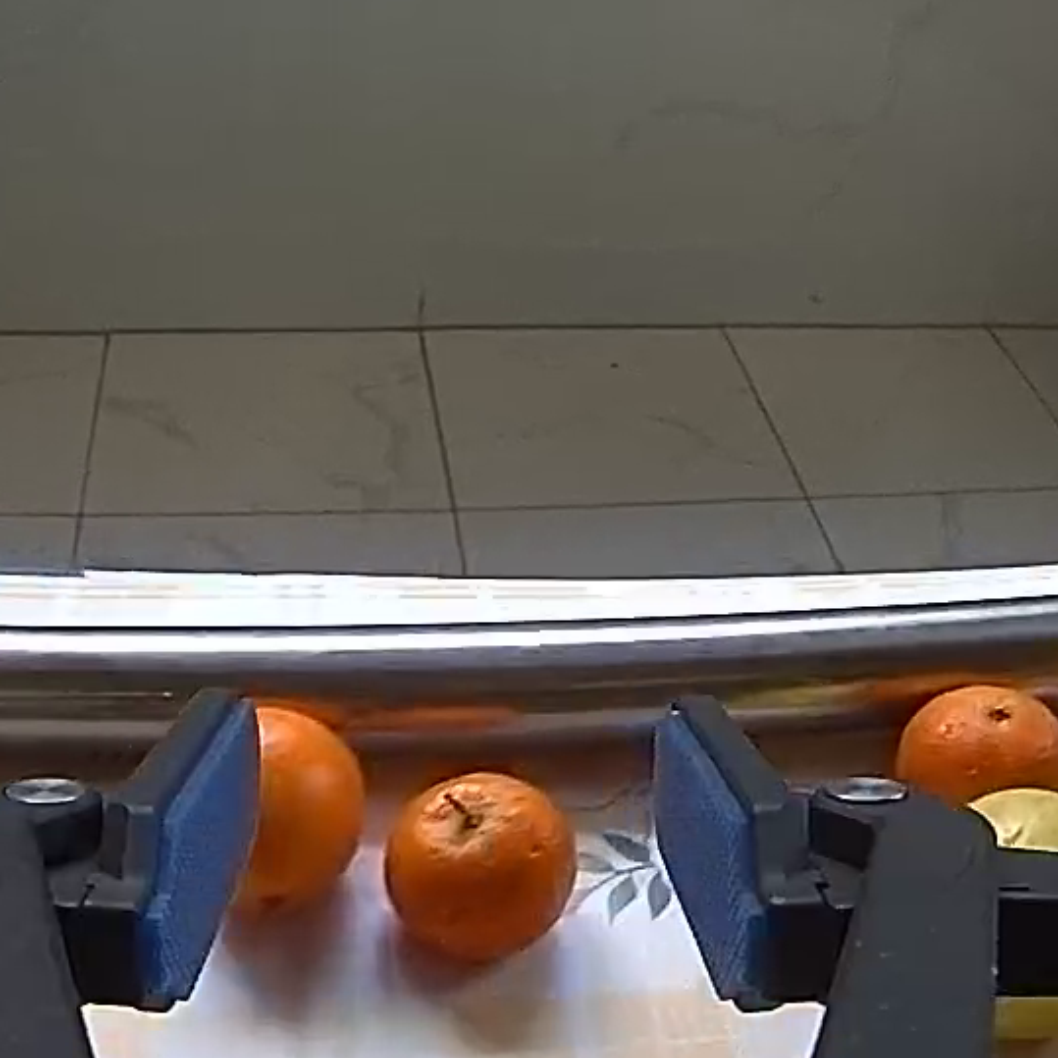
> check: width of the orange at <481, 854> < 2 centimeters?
No
